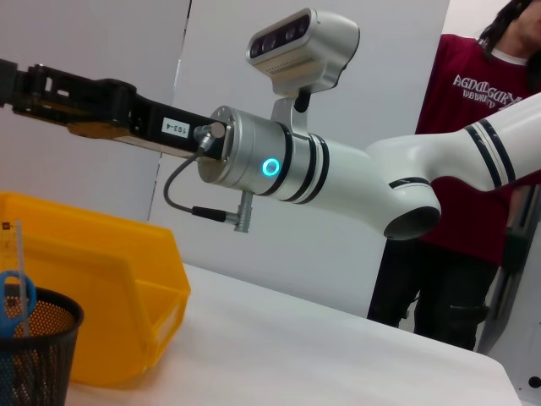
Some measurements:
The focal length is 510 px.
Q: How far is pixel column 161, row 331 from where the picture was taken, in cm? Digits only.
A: 45.7
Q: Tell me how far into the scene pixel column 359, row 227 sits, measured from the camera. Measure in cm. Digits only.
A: 83.4
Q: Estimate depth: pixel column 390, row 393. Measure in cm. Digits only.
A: 56.2
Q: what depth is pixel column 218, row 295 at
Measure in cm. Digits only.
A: 74.7
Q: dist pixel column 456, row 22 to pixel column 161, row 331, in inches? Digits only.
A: 67.7
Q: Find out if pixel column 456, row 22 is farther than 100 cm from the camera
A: Yes.
